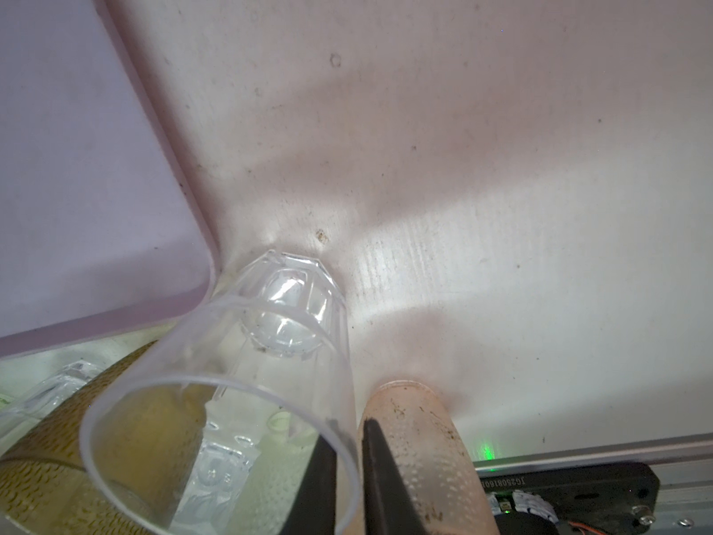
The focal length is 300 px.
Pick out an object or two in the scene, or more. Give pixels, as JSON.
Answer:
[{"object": "clear glass", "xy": [236, 361]}]

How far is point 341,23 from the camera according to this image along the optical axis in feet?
0.379

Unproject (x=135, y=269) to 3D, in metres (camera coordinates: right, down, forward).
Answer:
(-0.121, 0.001, 0.161)

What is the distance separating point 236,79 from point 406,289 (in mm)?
121

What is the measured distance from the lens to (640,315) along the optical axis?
16.7 cm

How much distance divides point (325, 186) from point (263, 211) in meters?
0.033

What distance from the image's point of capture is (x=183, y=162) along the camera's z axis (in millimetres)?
137

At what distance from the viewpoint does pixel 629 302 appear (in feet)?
0.535

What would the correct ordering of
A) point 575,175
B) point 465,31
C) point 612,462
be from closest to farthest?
1. point 465,31
2. point 575,175
3. point 612,462

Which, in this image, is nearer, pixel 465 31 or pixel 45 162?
pixel 465 31

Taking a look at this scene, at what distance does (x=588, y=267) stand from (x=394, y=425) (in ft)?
0.410

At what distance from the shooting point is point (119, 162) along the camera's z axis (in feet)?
0.447

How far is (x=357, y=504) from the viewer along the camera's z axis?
8.6 cm

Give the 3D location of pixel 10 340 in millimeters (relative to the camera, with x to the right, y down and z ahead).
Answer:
(-222, 44, 185)

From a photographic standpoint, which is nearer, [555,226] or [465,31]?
[465,31]

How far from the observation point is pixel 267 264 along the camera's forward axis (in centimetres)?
15.7

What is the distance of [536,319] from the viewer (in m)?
0.170

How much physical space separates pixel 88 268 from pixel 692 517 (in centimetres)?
44.3
